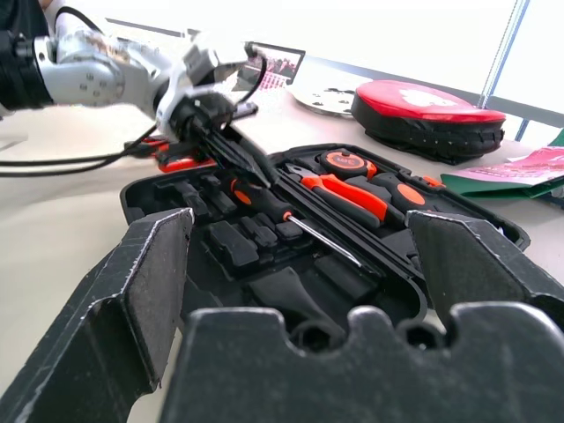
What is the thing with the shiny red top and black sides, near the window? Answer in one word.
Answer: Bag
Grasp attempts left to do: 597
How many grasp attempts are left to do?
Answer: There are 597 grasp attempts left to do.
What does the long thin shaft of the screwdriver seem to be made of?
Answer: Shiny metal
Distance of the spot at [188, 92] from the lens? Answer in centimeters. Just the number.
Answer: 30.0
Any idea how far the spot at [515, 166] is from the screwdriver @ [289, 217]? Answer in centimeters. Just the number.
Answer: 37.7
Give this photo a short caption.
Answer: Robot gripper over an open toolkit
